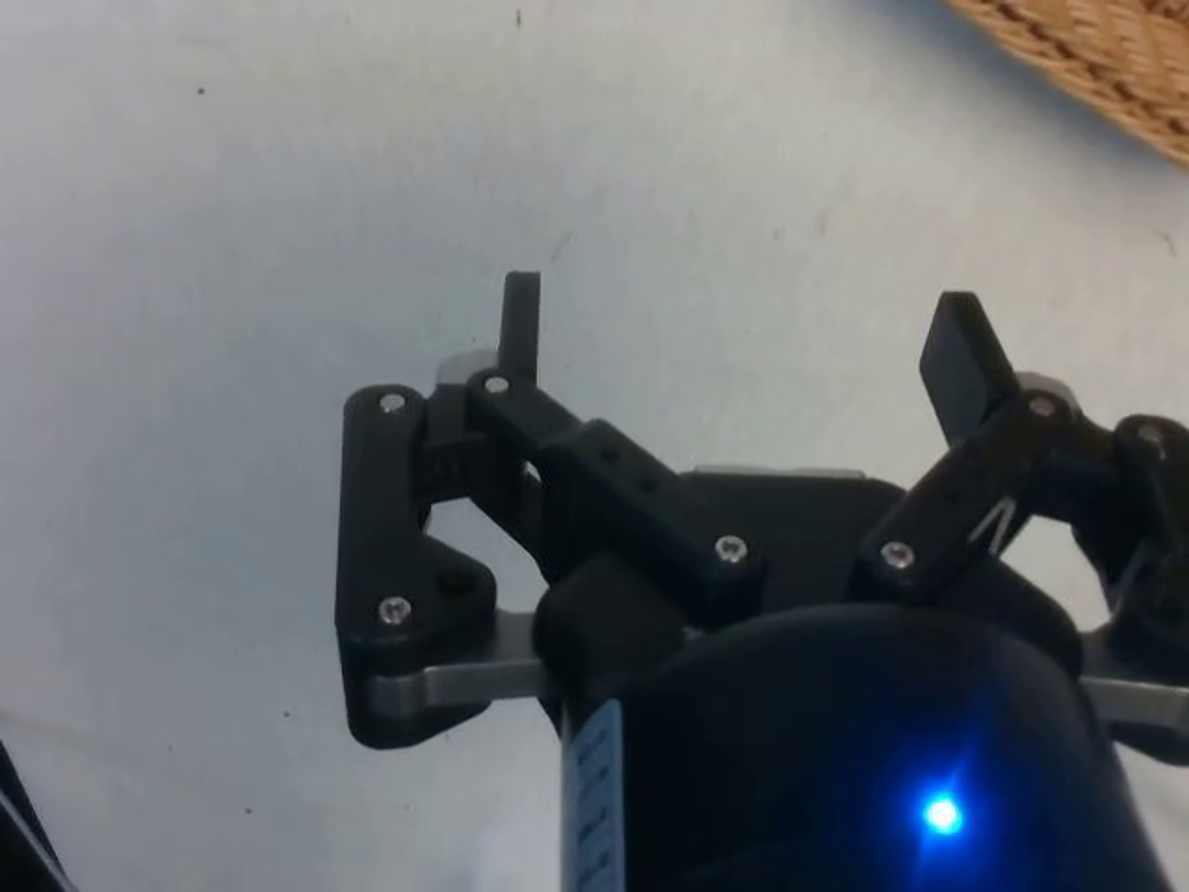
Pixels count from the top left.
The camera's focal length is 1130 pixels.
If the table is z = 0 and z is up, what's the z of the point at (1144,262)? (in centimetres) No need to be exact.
around 0 cm
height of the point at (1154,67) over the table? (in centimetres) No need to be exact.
around 4 cm
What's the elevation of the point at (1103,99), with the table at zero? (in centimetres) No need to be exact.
around 6 cm
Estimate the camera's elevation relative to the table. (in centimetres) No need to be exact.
around 40 cm
